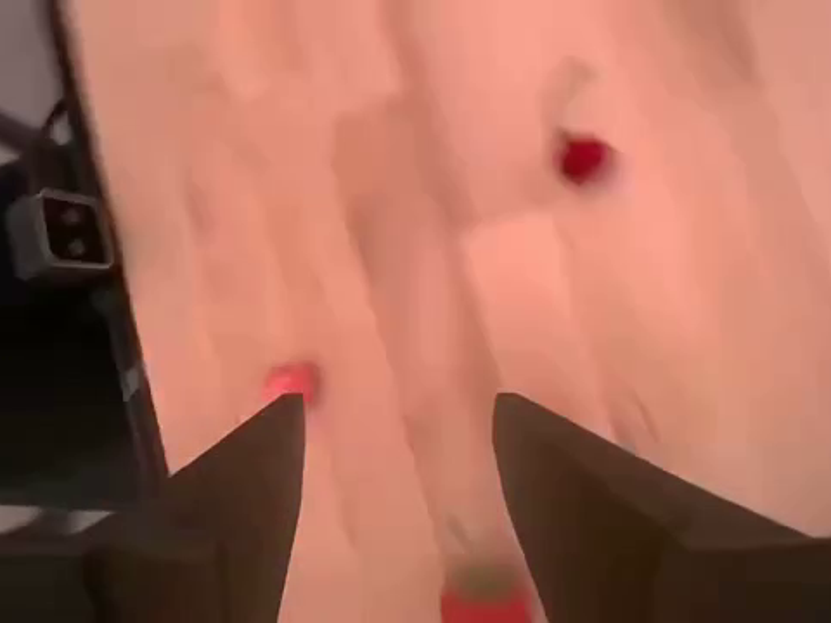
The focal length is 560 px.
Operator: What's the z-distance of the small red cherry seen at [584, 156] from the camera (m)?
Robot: Looks like 0.240 metres.
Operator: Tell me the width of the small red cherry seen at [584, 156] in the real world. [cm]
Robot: Best guess: 2.2 centimetres.
